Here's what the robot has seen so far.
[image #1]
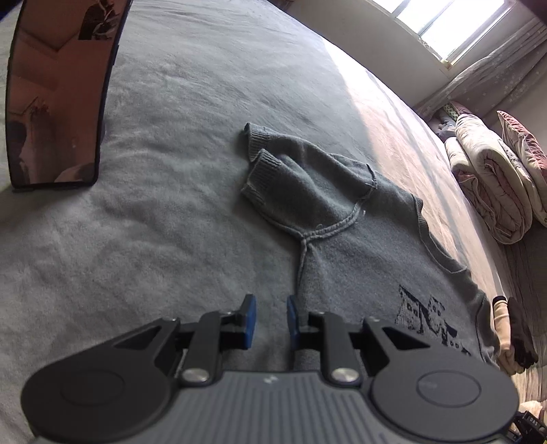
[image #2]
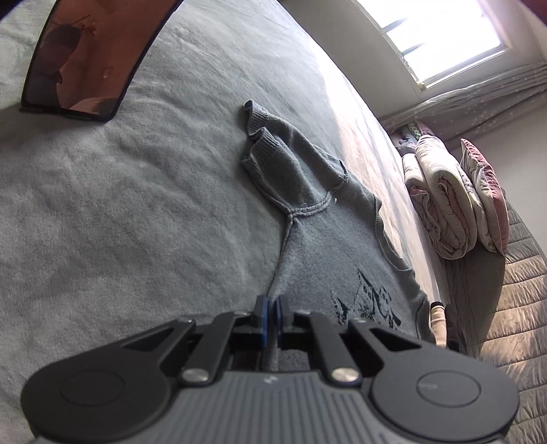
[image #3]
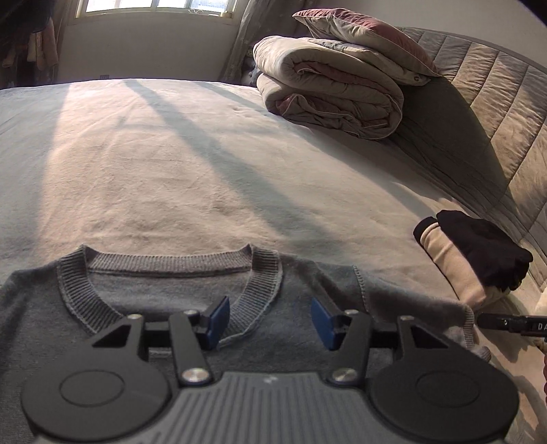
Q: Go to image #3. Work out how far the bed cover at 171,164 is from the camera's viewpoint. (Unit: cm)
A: 34.3
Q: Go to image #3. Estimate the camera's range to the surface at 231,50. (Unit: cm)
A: 163.7
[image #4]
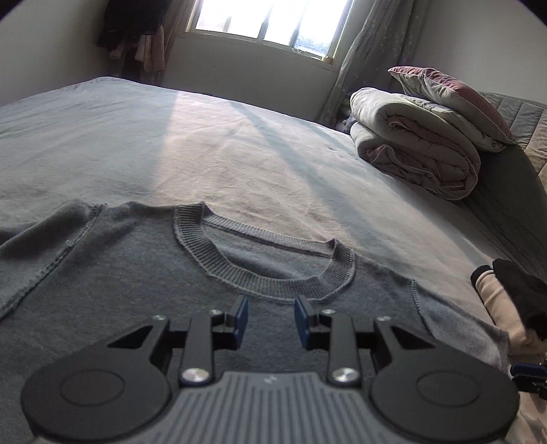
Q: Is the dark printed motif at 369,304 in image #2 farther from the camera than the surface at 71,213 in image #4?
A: Yep.
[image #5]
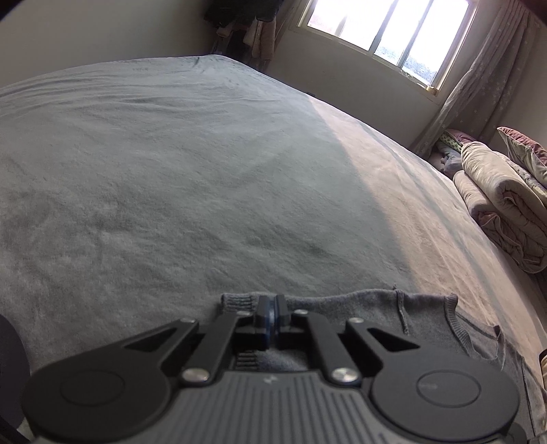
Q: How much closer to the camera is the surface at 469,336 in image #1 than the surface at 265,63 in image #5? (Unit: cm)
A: 152.8
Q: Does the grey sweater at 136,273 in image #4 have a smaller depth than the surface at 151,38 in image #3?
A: Yep.
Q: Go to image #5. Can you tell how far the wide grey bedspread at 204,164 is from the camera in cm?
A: 29.3
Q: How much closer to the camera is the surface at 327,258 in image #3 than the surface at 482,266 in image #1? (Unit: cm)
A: 23.4
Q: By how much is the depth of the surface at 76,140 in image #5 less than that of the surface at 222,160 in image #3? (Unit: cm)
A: 14.6
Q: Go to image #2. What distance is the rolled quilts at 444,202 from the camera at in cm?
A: 93.6
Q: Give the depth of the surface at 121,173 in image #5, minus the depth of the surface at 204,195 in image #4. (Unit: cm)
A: -7.8
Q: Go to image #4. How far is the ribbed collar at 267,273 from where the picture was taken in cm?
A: 22.1
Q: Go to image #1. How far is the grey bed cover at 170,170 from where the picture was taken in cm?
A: 18.0
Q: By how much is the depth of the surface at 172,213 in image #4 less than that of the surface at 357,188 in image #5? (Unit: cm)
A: 18.2
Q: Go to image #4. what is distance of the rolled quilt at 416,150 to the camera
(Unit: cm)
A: 72.9
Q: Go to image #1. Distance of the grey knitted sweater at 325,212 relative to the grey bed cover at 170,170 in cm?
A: 13.8
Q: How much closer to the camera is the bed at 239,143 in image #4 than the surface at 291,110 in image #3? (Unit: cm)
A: 18.7
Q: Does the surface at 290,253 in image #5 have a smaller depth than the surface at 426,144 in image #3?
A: Yep.
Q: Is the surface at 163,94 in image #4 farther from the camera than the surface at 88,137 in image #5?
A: Yep.
